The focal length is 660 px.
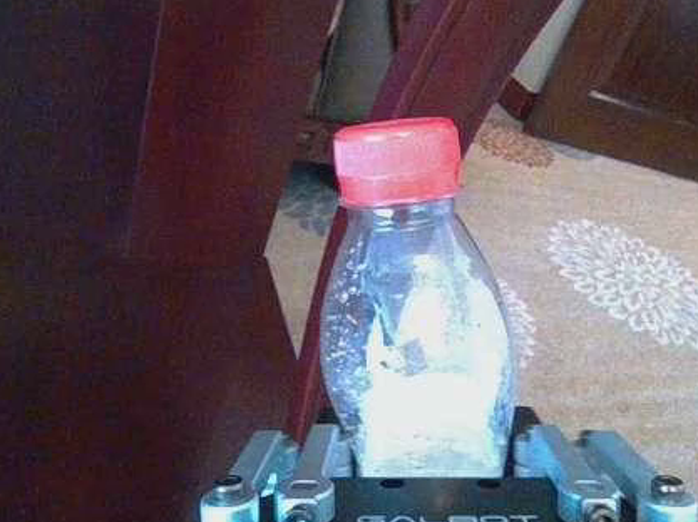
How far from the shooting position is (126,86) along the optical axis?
2.326ft

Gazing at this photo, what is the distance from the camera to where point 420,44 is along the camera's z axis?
0.393 m

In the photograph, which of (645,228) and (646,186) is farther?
(646,186)

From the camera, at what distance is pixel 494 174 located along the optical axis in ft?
5.329

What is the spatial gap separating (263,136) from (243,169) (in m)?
0.050

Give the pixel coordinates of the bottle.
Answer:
(415, 350)

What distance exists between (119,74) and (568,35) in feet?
4.908

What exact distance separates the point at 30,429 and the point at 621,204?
5.078 feet

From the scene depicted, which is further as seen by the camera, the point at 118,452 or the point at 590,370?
the point at 590,370

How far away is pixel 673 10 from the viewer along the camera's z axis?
1.772m

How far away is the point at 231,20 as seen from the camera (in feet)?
2.293

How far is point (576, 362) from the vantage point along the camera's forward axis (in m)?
1.095

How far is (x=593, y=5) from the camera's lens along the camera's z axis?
5.772ft

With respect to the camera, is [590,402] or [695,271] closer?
[590,402]

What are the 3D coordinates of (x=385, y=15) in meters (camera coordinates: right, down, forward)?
(0.062, -0.402, 1.075)

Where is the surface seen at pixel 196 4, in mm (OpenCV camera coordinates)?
(-154, -261, 679)

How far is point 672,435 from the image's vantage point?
1.013m

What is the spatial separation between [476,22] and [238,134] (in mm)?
459
